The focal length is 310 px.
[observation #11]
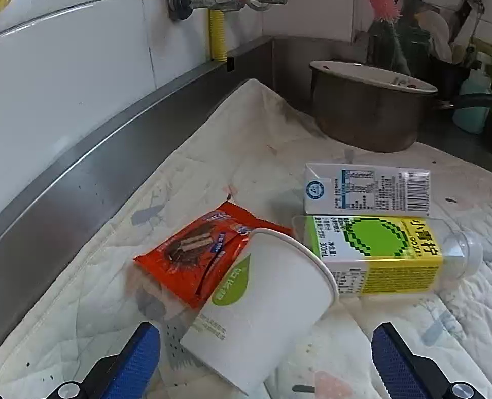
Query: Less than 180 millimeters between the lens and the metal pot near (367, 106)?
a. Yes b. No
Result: b. No
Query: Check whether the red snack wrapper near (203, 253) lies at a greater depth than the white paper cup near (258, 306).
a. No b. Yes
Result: b. Yes
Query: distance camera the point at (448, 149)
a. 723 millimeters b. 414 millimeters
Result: b. 414 millimeters
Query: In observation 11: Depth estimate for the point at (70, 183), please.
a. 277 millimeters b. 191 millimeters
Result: b. 191 millimeters
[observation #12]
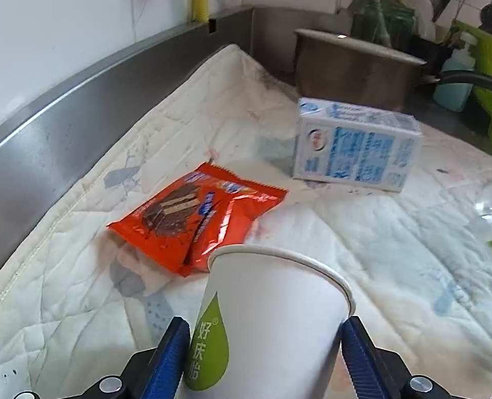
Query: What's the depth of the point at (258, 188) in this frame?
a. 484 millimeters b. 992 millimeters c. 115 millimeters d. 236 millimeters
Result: d. 236 millimeters
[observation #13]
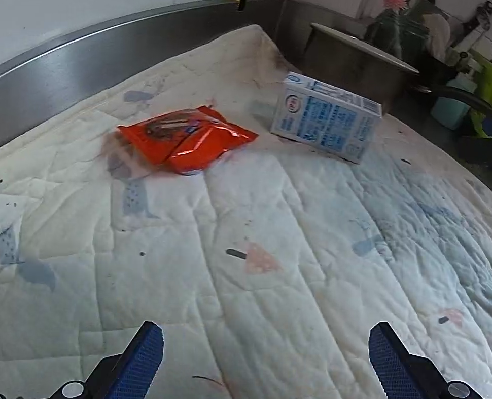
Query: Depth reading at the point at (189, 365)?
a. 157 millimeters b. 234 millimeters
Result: a. 157 millimeters
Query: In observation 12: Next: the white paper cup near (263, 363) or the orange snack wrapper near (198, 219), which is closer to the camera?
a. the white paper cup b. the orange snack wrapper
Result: a. the white paper cup
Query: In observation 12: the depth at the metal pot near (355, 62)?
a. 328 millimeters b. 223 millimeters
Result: a. 328 millimeters
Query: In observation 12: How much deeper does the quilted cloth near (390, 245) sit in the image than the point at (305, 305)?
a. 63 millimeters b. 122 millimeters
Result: b. 122 millimeters
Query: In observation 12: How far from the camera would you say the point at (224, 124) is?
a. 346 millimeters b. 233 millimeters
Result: a. 346 millimeters
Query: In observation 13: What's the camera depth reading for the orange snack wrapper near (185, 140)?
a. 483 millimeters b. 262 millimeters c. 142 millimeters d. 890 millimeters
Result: b. 262 millimeters
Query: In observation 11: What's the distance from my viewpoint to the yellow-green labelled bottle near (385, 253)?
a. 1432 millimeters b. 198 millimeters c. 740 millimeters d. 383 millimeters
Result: b. 198 millimeters
